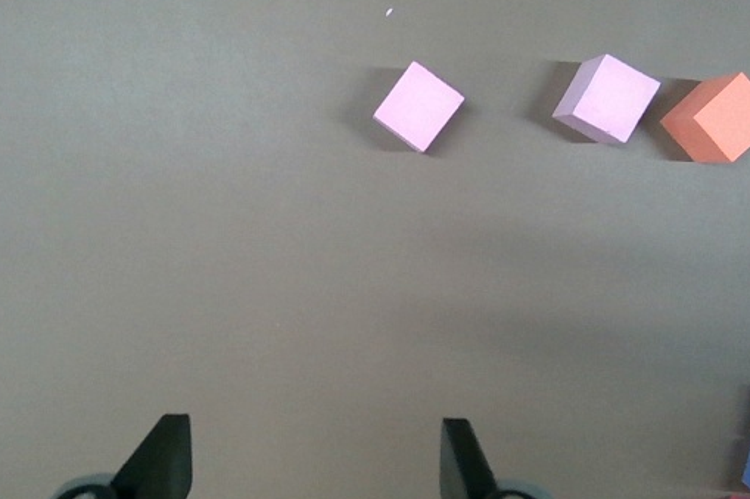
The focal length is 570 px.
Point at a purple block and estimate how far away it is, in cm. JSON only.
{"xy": [606, 97], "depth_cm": 53.5}
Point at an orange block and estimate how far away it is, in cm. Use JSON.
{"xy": [724, 115], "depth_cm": 53.5}
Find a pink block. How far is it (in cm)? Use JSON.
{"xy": [420, 105], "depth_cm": 53.7}
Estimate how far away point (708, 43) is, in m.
0.584
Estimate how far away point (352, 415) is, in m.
0.651
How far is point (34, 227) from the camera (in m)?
0.620
